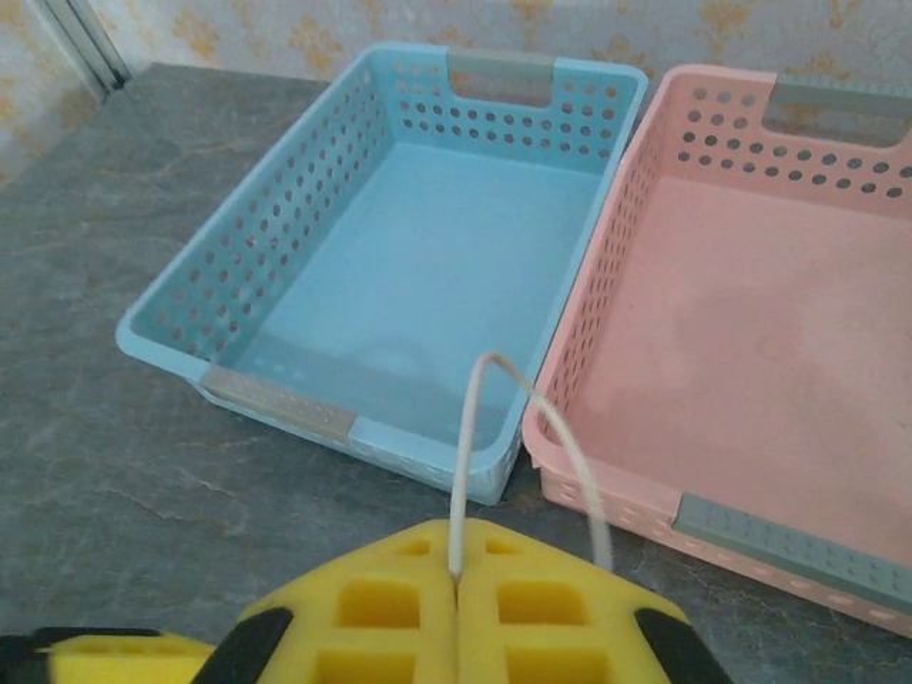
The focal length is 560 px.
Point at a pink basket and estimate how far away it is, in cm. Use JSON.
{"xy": [727, 371], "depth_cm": 31.7}
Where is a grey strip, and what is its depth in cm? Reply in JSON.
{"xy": [857, 573], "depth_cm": 18.0}
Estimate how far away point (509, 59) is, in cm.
38.5
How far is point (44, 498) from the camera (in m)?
0.322
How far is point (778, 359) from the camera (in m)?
0.318
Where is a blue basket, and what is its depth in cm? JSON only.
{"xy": [406, 235], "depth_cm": 40.9}
